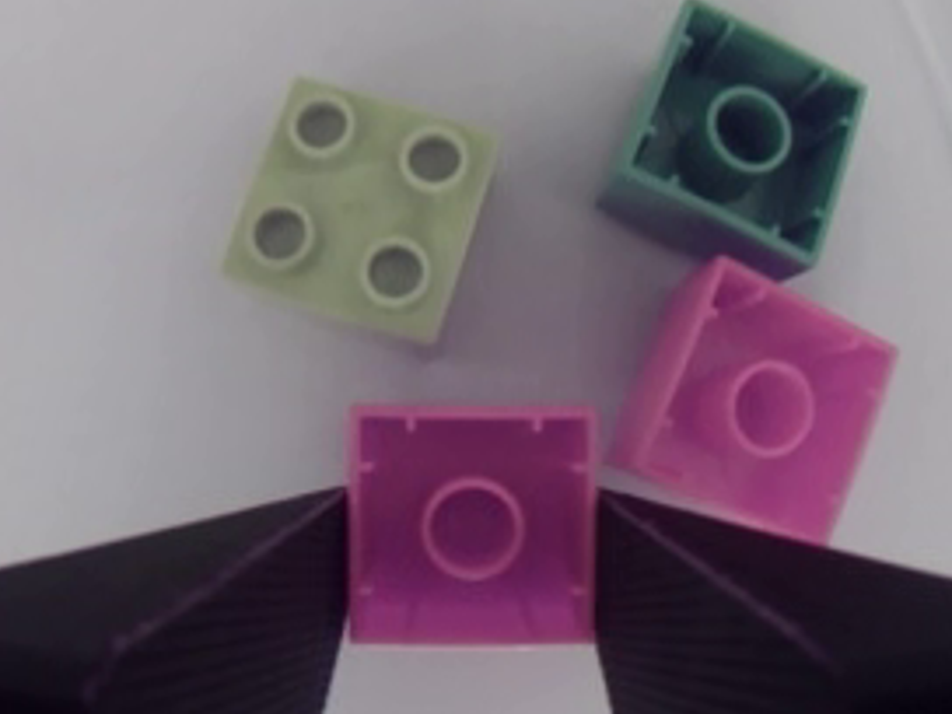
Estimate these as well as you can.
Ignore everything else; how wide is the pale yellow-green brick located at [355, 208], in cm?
3.1 centimeters

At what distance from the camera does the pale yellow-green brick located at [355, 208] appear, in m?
0.107 meters

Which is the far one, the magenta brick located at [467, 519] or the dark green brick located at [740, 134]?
the dark green brick

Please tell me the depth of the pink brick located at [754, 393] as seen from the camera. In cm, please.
10.6 centimeters

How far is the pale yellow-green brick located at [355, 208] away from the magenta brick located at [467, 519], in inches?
1.7 inches

